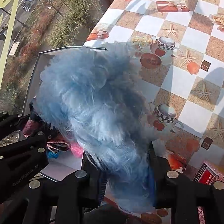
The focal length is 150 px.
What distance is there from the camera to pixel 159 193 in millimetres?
66

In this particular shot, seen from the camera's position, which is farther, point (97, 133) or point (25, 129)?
point (25, 129)

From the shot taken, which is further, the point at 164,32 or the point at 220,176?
the point at 164,32

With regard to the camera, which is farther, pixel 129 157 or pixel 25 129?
pixel 25 129

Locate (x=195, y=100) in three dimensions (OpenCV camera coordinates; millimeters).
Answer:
(181, -23, 298)

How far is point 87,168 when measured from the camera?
8.8 centimetres

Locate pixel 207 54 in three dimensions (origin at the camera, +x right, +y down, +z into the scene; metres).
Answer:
(0.225, -0.137, 0.297)

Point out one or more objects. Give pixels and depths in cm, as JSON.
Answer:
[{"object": "box", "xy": [44, 57], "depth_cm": 37.6}]

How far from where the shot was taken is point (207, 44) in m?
0.299

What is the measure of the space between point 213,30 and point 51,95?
41.1 centimetres

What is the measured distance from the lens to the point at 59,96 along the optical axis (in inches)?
3.71

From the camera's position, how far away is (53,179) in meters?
0.285

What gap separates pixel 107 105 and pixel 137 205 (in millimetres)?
73

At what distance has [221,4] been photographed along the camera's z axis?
28.3cm

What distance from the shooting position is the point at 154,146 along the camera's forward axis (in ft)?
0.327

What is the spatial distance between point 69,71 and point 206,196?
106mm

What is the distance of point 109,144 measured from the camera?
0.094 m

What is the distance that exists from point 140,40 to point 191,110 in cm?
22.2
